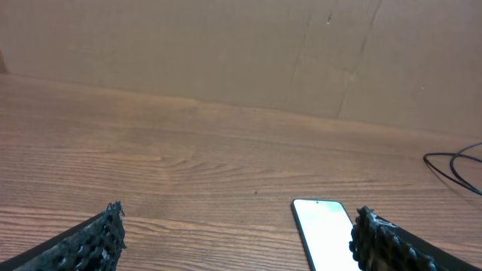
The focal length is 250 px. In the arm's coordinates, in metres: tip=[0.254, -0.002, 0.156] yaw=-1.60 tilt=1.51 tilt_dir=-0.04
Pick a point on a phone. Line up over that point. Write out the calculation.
Phone: pixel (324, 222)
Going straight down, the gripper lands: below the picture
Gap right in the picture ≈ 0.136 m
Gap up in the picture ≈ 0.152 m
Picture right, in the arm's axes = (cos(yaw), sin(yaw)) = (cos(-1.60), sin(-1.60)) = (-0.029, -1.000)
Picture up, in the arm's axes = (-sin(yaw), cos(yaw)) = (1.000, -0.029)
Move = gap right × picture right + gap up × picture up = 0.136 × (-0.029, -1.000) + 0.152 × (1.000, -0.029) = (0.148, -0.140) m
Target = tip + move = (0.254, -0.002) + (0.148, -0.140) = (0.402, -0.142) m
Length of the move = √(0.148² + (-0.140)²) = 0.204 m
Lined up already (within 0.02 m)? 0.204 ≥ 0.02, so no
